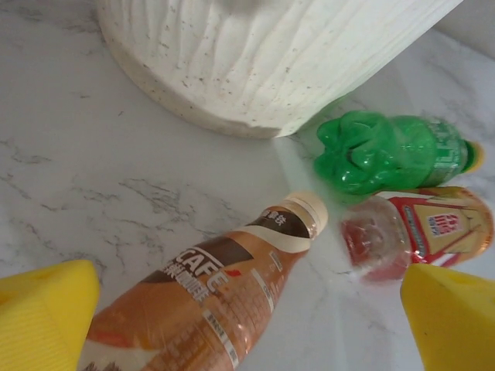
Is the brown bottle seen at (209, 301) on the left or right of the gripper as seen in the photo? left
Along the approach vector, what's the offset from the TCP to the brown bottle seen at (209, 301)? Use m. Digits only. 0.017
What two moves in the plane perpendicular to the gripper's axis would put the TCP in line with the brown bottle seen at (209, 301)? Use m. left: 0.017; down: 0.033
